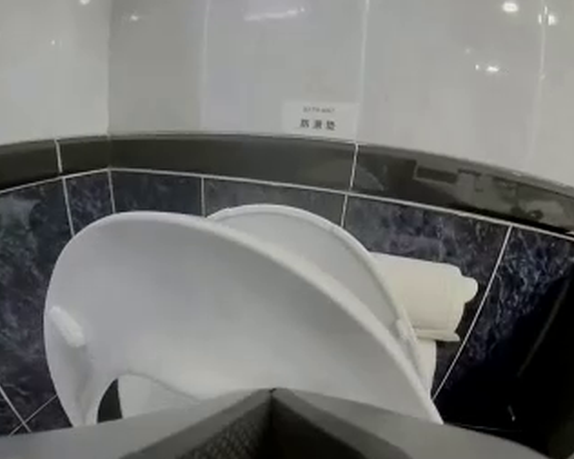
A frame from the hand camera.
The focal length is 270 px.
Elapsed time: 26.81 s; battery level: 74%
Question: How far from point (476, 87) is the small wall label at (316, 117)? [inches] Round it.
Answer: 8 inches

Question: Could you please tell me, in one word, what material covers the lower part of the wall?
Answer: Tile

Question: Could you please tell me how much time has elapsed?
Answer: 26.81 s

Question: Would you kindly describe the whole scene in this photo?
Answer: A white toilet seat is tilted up in front of a white lid, filling much of the view. Behind it, the wall is pale at the top and dark and marbled below, with a small printed label on the pale part. A cream rolled-looking item sits to the right, and dark grey gripper parts show along the bottom edge.

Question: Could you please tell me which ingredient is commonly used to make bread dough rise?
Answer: Yeast

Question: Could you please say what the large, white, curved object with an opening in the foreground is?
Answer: It is a toilet seat.

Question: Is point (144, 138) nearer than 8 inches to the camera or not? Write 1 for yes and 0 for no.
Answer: 0

